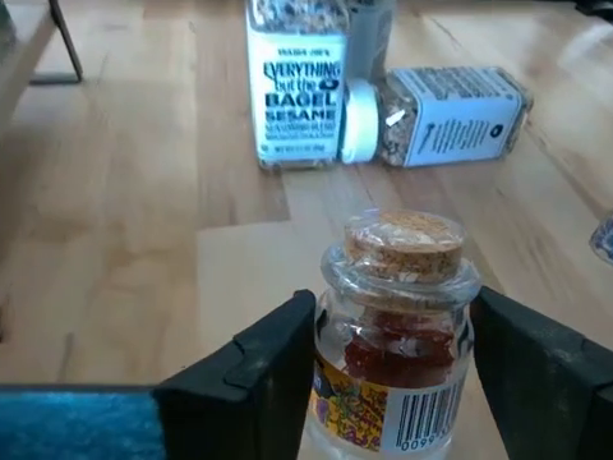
<question>Teleop here, how wide is the small jar near [441, 115] so I can set the jaws (centimetres)? No need to be exact. Don't use digits.</question>
<answer>five centimetres</answer>
